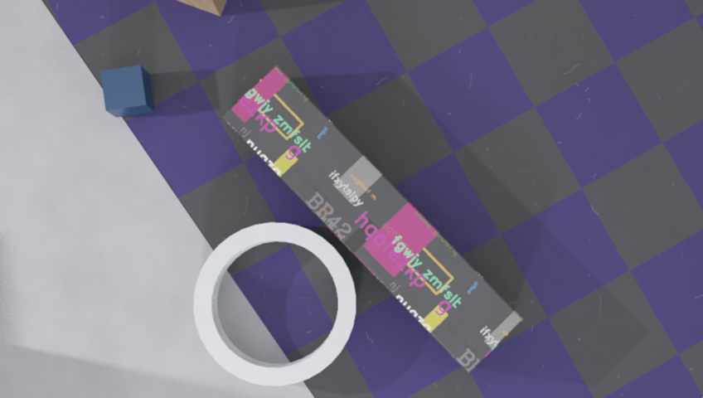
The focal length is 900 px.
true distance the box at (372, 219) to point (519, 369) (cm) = 13
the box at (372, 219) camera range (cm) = 53
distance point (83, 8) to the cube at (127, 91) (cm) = 7
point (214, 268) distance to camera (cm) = 54
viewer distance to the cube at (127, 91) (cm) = 55
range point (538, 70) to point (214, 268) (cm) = 24
